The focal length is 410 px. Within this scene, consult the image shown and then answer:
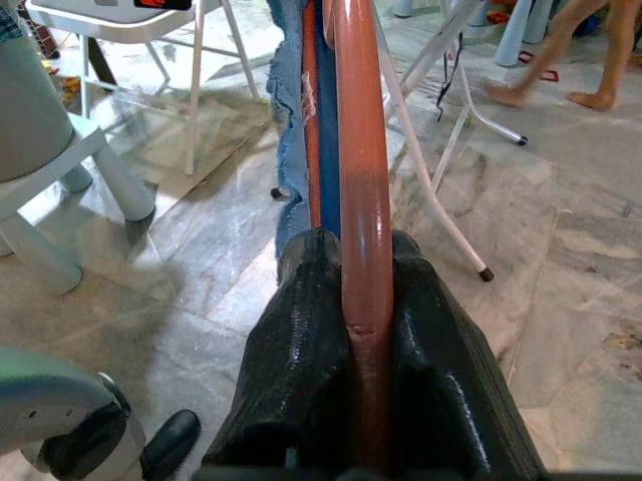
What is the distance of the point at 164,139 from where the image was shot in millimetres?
1331

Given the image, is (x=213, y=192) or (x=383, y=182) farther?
(x=213, y=192)

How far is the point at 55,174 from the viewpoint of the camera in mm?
878

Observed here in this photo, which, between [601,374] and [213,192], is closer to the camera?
[601,374]

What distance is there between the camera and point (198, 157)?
127.0cm

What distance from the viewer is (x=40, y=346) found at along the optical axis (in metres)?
0.903

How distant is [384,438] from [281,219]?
79 mm

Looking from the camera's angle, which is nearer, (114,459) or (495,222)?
(114,459)

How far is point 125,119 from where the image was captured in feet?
4.604

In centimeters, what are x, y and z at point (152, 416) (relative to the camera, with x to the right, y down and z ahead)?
(-32.9, 35.5, 80.8)

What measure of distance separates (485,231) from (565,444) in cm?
50.6

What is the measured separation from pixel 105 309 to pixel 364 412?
103.6cm

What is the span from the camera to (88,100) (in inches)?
51.13

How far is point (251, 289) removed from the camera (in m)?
0.976

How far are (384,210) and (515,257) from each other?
106.4cm

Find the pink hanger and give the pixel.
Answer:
(361,200)

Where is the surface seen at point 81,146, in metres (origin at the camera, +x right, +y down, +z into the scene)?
(-0.529, -0.199, 0.910)

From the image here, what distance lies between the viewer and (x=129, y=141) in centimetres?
132.9
